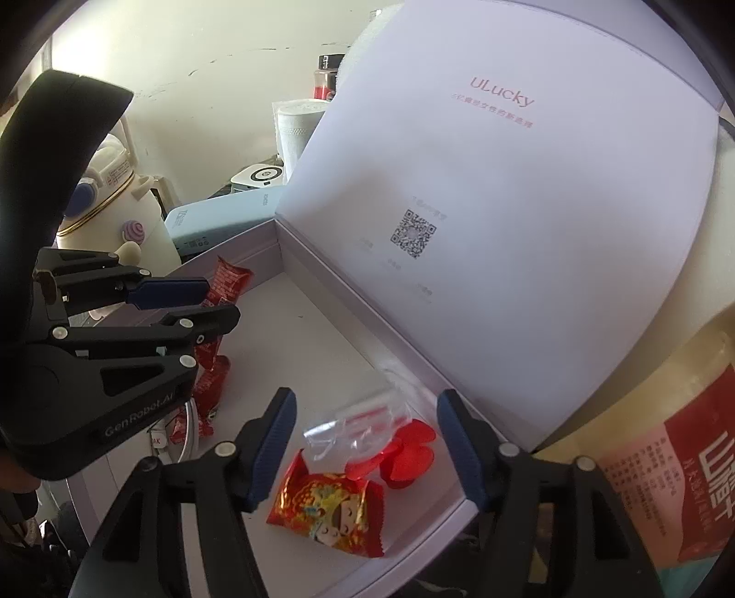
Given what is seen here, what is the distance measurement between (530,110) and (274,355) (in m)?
0.20

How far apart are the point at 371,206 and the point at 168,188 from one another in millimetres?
742

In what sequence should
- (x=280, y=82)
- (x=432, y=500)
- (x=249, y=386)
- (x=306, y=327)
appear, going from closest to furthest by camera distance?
(x=432, y=500) → (x=249, y=386) → (x=306, y=327) → (x=280, y=82)

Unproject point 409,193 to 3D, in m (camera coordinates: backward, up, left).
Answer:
(-0.124, 0.059, -0.021)

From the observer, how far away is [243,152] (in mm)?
409

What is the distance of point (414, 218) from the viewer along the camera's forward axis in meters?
0.12

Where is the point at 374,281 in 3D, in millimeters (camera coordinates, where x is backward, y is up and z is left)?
(-144, 19, -4)

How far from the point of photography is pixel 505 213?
0.325 feet

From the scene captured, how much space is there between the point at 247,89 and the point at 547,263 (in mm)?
481

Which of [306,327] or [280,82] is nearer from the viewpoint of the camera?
[306,327]

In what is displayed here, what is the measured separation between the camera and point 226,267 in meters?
0.16

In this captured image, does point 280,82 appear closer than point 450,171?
No

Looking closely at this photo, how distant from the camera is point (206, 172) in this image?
0.47 metres

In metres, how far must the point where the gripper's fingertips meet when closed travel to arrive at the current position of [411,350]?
0.03

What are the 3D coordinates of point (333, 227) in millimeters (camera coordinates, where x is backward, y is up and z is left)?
(-156, 52, 18)

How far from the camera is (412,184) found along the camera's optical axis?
0.401 feet

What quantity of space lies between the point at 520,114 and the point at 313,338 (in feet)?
0.60

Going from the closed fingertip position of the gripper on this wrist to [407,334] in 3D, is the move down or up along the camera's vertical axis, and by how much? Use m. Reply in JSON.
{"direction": "up", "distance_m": 0.029}

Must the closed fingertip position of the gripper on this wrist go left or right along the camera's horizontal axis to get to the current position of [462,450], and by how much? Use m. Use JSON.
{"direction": "right", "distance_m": 0.031}

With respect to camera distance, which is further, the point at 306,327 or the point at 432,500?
the point at 306,327

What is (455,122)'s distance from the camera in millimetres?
104

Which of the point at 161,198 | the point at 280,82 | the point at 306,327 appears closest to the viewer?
the point at 306,327

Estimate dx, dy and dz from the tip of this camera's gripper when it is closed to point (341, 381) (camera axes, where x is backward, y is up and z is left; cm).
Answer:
(-4.8, -0.3, 1.7)

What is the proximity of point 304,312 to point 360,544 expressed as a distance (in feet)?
0.52

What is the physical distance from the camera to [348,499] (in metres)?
0.11

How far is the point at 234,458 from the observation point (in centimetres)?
6.9

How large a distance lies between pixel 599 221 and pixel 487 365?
7.7 cm
